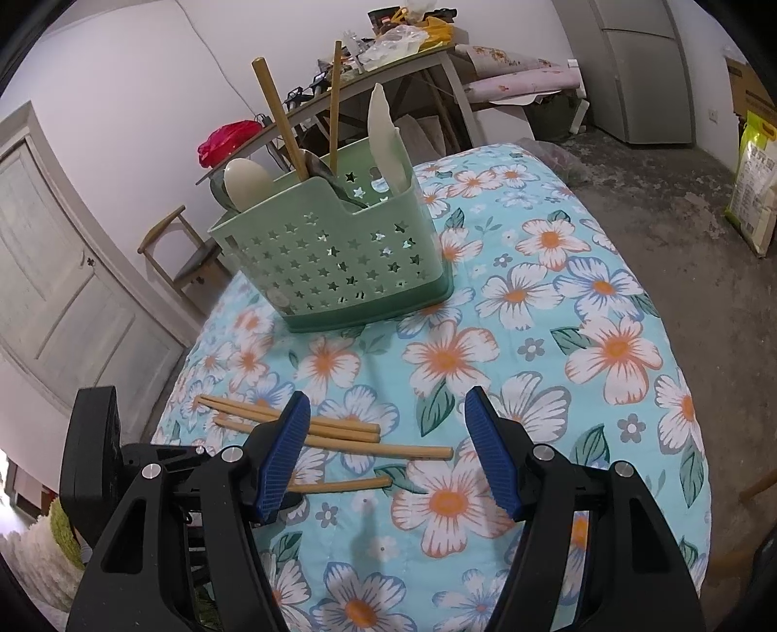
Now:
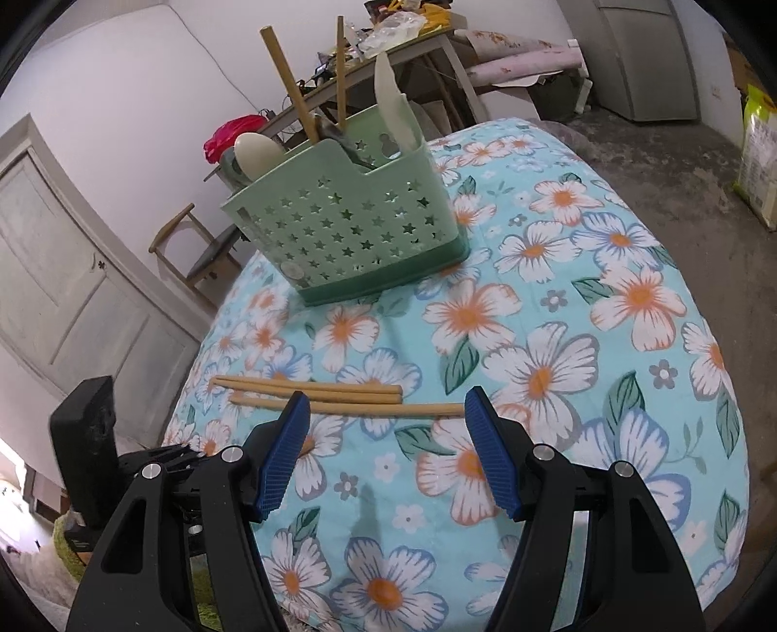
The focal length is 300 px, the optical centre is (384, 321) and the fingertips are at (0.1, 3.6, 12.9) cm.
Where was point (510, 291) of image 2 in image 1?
[489, 336]
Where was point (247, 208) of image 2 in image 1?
[235, 237]
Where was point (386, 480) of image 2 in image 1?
[364, 512]
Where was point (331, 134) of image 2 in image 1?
[321, 171]
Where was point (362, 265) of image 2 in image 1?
[346, 298]
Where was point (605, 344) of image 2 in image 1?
[576, 397]
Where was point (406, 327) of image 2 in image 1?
[386, 366]
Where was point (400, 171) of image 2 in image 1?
[388, 212]
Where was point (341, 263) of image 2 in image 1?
[326, 296]
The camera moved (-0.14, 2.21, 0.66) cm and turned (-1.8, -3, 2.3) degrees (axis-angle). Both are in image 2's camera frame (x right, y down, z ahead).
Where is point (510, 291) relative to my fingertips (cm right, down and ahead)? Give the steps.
Match in image 1: (489, 336)
Lens distortion: too large to triangulate
Depth ≈ 19.2 cm
Right of the camera ≈ 8.6 cm
Down from the camera ≈ -2.1 cm
Offset = (right, down, depth) - fingertips = (8.6, -2.1, 19.2) - (0.1, 3.6, 12.9) = (8.5, -5.7, 6.3) cm
Between the fingers? no
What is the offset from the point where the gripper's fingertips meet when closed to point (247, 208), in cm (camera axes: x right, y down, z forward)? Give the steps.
Match in image 1: (235, 237)
Lens distortion: too large to triangulate
Depth ≈ 21.7 cm
Right of the camera ≈ -11.3 cm
Down from the camera ≈ -9.4 cm
Offset = (right, down, depth) - fingertips = (-11.3, -9.4, 21.7) - (0.1, 3.6, 12.9) = (-11.4, -13.0, 8.8) cm
Between the fingers? no
